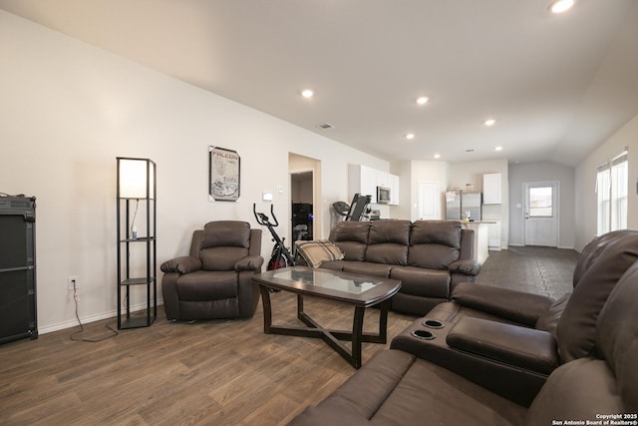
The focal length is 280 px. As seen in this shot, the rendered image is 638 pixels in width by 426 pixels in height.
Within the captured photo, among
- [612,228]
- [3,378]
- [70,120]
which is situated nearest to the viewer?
[3,378]

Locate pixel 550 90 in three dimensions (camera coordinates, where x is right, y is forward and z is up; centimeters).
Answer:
(300, 356, 159)

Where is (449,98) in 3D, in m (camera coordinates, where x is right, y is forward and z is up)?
(1.82, 3.85, 1.60)

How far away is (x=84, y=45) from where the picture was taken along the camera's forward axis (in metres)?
2.67

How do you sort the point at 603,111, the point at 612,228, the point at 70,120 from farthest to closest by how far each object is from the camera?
1. the point at 612,228
2. the point at 603,111
3. the point at 70,120

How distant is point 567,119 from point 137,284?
676cm

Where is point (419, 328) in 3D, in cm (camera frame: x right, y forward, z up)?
(50, 136, -57)

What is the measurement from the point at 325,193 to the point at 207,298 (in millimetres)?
3490

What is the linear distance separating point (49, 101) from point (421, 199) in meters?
7.97

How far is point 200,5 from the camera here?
2158 mm

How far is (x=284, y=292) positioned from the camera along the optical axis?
379 cm

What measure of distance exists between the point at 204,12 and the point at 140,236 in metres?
2.35

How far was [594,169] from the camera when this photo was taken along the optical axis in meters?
5.91

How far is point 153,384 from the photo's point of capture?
1760 mm

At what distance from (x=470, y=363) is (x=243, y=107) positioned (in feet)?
13.5

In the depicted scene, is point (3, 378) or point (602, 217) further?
point (602, 217)

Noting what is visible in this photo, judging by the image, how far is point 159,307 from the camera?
317cm

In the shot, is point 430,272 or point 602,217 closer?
point 430,272

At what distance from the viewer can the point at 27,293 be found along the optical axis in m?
2.27

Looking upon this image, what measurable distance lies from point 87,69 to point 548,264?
26.3ft

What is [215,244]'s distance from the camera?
10.8 ft

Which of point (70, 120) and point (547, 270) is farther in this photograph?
point (547, 270)

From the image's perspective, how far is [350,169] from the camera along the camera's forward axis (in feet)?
21.0
